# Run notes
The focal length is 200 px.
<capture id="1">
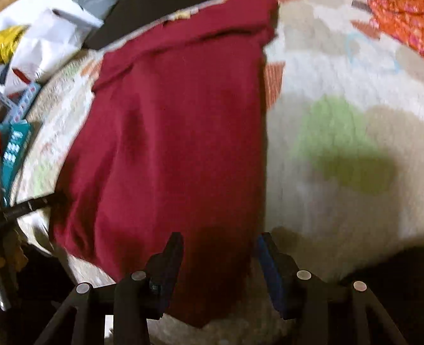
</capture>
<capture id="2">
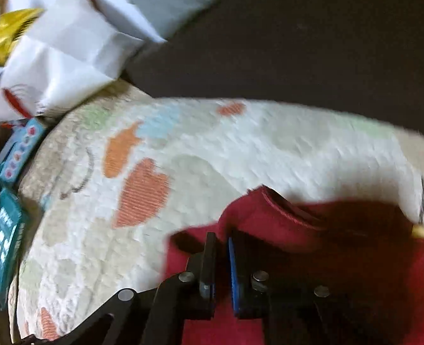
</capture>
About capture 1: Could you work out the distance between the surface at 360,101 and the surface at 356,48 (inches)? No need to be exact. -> 4 inches
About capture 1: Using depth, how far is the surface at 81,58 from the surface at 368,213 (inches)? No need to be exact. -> 41 inches
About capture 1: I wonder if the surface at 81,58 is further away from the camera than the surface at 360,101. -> yes
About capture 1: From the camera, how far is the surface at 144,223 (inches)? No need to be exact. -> 6 inches
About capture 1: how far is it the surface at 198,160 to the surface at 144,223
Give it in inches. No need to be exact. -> 3 inches
